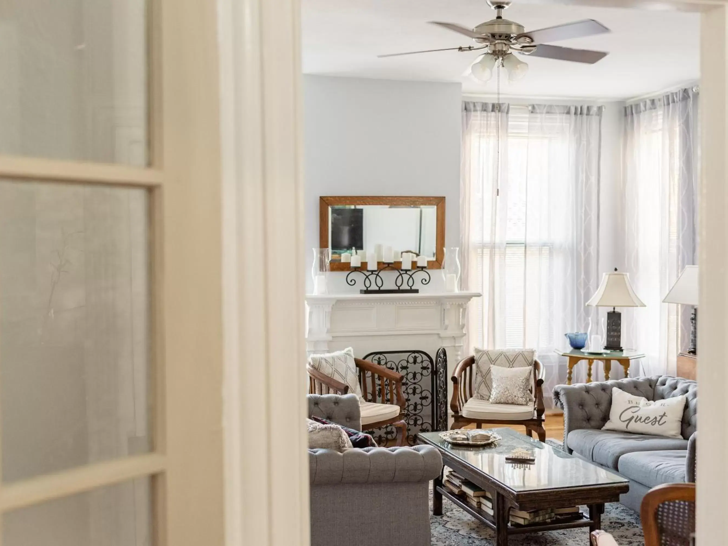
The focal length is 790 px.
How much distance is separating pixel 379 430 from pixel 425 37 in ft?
10.2

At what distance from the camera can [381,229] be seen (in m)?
6.51

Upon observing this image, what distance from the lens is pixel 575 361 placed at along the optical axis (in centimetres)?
659

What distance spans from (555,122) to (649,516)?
547cm

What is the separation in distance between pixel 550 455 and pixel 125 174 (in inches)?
150

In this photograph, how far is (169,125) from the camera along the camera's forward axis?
108 centimetres

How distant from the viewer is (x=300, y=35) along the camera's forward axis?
1.21 m

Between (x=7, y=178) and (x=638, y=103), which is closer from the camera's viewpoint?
(x=7, y=178)

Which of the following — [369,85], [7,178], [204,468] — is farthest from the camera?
[369,85]

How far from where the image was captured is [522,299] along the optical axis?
288 inches

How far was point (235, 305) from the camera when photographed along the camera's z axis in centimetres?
116

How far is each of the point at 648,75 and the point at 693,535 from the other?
16.1 ft

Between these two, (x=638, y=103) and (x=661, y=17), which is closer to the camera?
(x=661, y=17)

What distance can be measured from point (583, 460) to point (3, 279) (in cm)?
400

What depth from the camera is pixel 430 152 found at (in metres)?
6.58

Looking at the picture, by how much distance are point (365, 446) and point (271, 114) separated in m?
2.72

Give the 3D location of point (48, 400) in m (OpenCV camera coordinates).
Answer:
(-0.40, 0.16, 1.02)

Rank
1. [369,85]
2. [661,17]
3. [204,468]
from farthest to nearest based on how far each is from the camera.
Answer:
1. [369,85]
2. [661,17]
3. [204,468]

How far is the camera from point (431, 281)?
263 inches

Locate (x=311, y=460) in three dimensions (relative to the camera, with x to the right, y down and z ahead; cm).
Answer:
(-22, 78, 327)

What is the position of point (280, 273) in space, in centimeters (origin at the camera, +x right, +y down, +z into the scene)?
(-13, 0, 120)

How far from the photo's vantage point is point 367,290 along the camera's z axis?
644 cm
